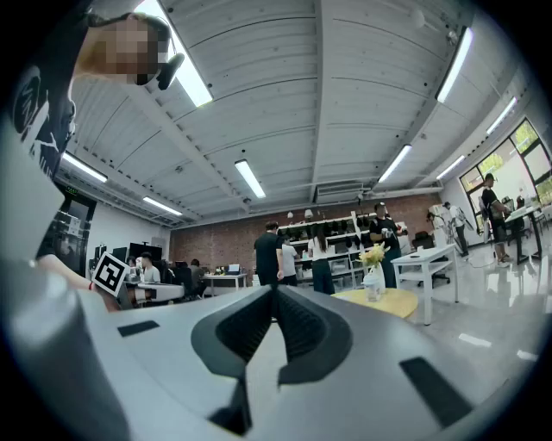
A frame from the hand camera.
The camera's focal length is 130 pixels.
Pixel x=187, y=247 lies at roughly 14 ft from the camera.
The camera is separated from pixel x=245, y=224 by 14 ft.
The 3D distance between pixel x=187, y=247 and pixel x=285, y=185 comes to 14 ft.
Of the pair pixel x=349, y=279 and pixel x=379, y=130, the one farther out is pixel x=349, y=279.
The Euclidean distance from pixel x=379, y=130 to pixel x=349, y=279 measures 10 ft.
Seen from the camera, pixel x=237, y=127 lies at a depth of 5 ft.
Seen from the camera, pixel x=159, y=198 lies at a depth of 9 ft.
